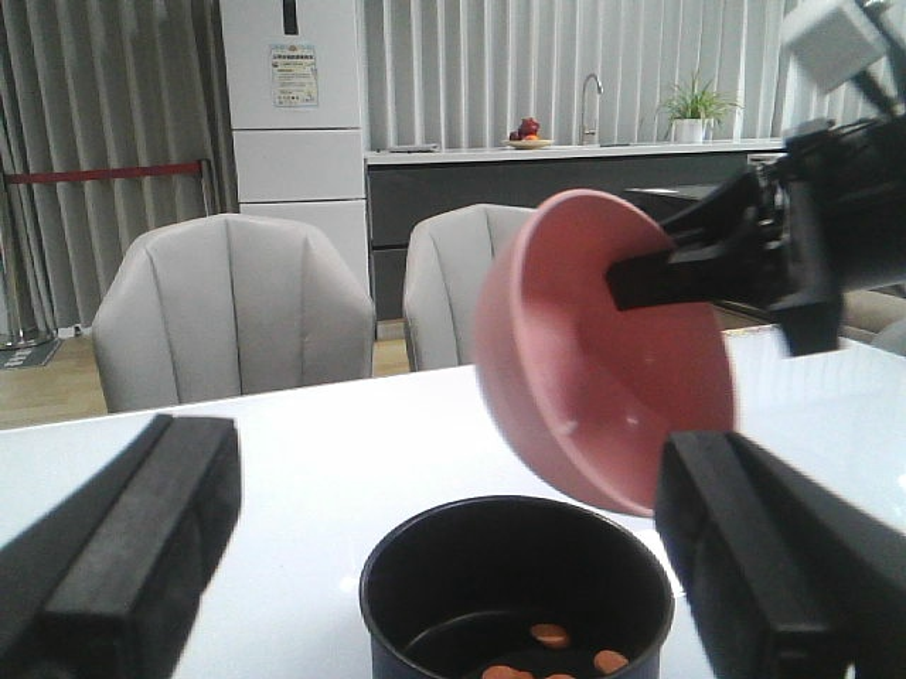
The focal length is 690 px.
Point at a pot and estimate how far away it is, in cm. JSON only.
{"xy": [460, 580], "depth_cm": 46.1}
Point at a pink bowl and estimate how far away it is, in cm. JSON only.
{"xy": [589, 382], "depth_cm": 31.8}
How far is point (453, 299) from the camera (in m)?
1.401
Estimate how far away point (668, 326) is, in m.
0.313
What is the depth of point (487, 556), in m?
0.459
